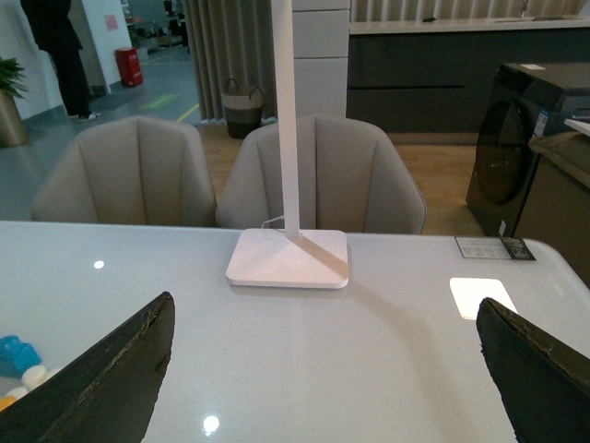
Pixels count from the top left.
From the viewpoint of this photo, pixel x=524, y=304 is 61.0 centimetres away.
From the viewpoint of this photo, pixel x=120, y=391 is 7.4 centimetres away.
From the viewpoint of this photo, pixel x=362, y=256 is 73.7 centimetres away.
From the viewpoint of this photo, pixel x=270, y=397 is 48.2 centimetres away.
